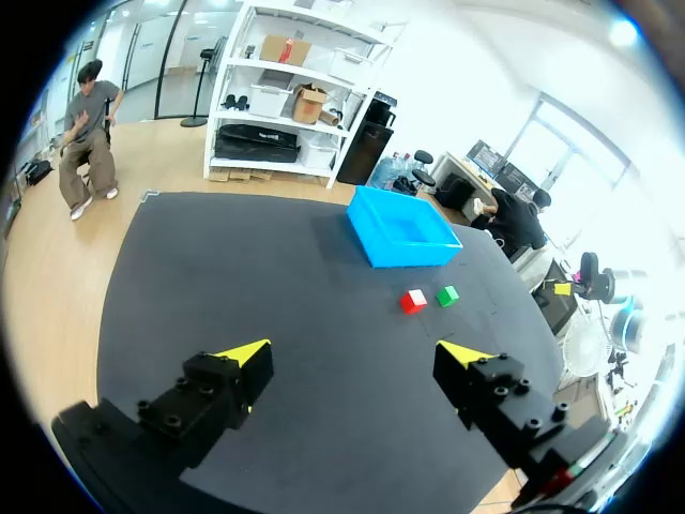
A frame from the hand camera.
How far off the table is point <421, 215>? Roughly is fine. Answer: It's 3 cm up.
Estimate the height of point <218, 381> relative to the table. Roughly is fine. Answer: It's 17 cm up.
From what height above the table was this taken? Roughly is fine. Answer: The camera is at 26 cm.
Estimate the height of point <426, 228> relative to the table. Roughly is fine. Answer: Its height is 2 cm.
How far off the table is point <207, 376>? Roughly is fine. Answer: Its height is 17 cm.
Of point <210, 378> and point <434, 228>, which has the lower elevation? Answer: Point <434, 228> is lower.
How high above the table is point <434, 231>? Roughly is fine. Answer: Its height is 4 cm.
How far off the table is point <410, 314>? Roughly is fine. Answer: It's 0 cm up.
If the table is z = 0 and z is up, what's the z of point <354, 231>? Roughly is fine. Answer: Its height is 0 cm.
